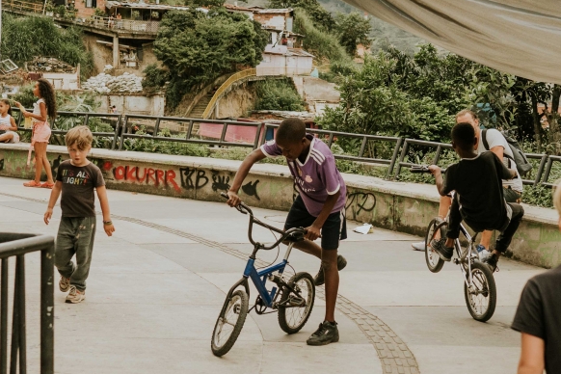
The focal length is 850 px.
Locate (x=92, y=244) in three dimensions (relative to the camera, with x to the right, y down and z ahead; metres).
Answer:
(-1.63, 0.50, 7.26)

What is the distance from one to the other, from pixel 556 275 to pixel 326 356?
11.9 feet

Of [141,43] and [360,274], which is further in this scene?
[141,43]

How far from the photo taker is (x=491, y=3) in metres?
5.31

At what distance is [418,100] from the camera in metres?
19.6

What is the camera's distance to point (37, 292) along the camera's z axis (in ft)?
24.9

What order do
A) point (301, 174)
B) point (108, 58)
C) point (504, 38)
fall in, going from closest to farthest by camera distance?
point (504, 38), point (301, 174), point (108, 58)

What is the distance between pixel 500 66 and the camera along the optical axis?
594cm

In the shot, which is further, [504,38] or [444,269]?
[444,269]

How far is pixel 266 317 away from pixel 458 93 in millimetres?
13557

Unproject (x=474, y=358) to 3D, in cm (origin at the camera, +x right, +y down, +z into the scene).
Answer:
(145, 128, 646)

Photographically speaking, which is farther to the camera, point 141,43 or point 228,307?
point 141,43

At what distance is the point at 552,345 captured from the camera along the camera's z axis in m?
2.90

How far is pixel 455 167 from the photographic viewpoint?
746 centimetres

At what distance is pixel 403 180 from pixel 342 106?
6.80 metres

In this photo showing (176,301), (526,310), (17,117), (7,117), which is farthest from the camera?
(17,117)

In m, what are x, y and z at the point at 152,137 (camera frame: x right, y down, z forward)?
(-2.50, -0.97, 16.48)

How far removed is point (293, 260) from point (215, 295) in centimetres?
207

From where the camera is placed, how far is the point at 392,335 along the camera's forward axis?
699 cm

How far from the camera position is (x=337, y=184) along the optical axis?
6388 millimetres

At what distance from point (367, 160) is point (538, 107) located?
946 centimetres

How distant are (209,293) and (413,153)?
763 cm

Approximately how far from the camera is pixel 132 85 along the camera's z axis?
214ft
